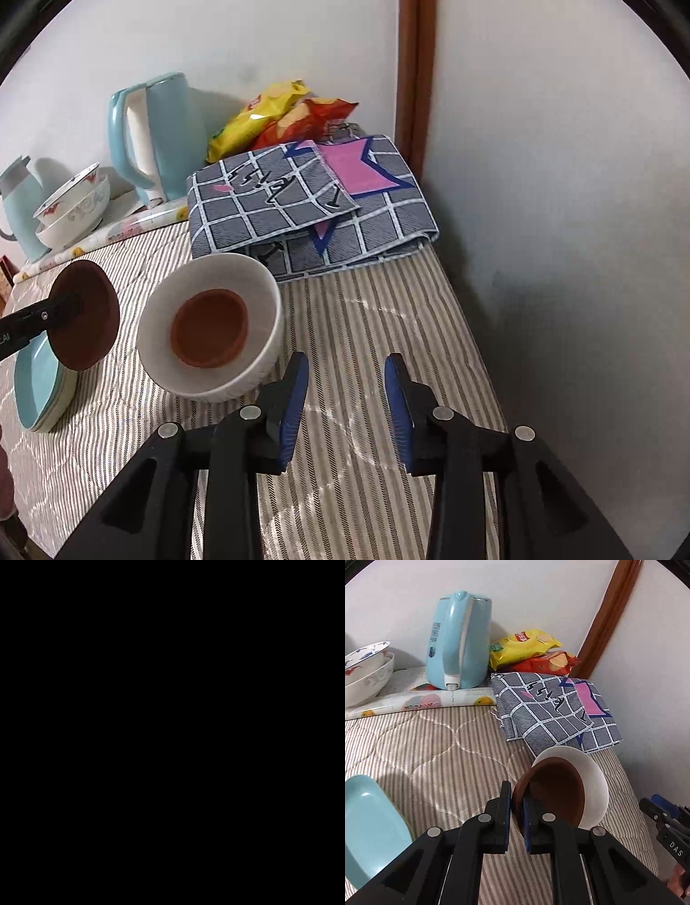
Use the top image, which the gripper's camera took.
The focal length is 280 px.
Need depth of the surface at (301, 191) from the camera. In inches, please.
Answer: 11.8 in
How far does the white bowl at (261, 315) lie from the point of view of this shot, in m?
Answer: 0.207 m
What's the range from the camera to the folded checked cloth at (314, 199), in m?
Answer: 0.295 m
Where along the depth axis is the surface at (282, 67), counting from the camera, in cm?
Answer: 37.5 cm
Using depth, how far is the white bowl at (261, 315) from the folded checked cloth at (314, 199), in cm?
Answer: 14.8 cm
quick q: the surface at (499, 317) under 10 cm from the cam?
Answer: no
